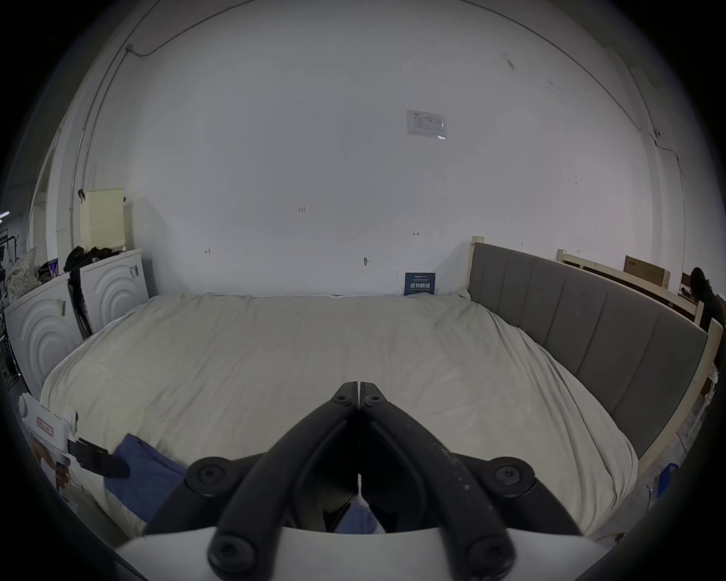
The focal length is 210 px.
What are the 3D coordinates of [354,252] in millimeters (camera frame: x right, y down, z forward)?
(-44, -207, 1127)

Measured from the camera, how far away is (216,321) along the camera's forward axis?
2.503 ft

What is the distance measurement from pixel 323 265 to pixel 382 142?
743 mm

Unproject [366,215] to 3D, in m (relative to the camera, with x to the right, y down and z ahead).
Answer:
(0.015, -0.395, 1.071)

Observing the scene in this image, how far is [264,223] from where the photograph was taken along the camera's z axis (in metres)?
1.062

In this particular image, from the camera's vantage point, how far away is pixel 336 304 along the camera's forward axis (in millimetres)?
1006

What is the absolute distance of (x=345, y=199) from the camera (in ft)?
3.424

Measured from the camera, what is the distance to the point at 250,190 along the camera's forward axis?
1.002 meters

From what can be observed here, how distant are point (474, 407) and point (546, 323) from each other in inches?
14.78

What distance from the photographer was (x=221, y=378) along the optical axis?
1.511ft

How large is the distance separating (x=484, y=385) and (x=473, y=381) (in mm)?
30

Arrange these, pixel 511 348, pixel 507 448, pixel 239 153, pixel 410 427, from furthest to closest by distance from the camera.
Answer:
pixel 239 153 > pixel 511 348 > pixel 507 448 > pixel 410 427

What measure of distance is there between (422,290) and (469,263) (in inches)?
12.17

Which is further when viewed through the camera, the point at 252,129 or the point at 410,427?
the point at 252,129

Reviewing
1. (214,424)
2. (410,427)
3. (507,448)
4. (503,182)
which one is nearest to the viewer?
(410,427)

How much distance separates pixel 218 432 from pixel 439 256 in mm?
1201

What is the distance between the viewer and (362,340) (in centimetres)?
68.1

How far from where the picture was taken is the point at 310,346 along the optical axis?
642mm

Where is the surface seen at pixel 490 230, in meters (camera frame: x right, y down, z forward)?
(0.759, -0.358, 1.101)

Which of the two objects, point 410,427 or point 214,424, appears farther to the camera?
point 214,424

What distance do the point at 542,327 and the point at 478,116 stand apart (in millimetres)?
1222

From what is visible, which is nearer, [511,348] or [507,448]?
[507,448]

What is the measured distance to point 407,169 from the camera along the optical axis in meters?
1.000
